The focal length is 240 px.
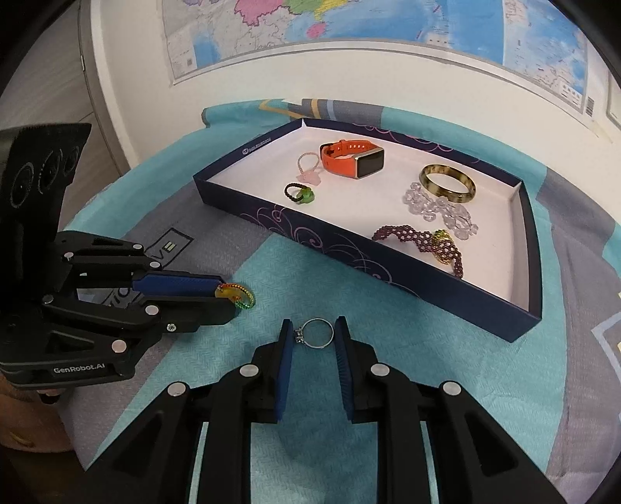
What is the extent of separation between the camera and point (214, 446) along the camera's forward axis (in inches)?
1.74

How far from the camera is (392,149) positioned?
0.804 ft

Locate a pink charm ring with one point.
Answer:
(309, 165)

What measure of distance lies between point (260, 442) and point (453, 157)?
0.300 metres

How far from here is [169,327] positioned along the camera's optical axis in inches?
3.93

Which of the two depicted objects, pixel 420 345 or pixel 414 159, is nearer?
pixel 420 345

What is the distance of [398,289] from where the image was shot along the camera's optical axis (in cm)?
14.1

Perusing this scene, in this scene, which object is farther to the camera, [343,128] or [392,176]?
[343,128]

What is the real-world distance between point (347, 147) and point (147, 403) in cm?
30.0

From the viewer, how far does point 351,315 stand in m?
0.133

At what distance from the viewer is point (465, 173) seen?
8.22 inches

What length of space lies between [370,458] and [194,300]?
0.118 metres

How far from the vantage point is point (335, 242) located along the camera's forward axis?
0.476ft

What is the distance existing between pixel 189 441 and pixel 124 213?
31.0 cm

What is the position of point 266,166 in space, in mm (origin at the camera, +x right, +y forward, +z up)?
(-53, 252, 116)

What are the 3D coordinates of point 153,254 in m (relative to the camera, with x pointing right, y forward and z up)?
(-0.144, 0.180, 0.011)

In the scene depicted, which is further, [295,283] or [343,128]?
[343,128]

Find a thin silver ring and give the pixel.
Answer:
[316, 333]

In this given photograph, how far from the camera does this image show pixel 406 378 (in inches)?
2.82
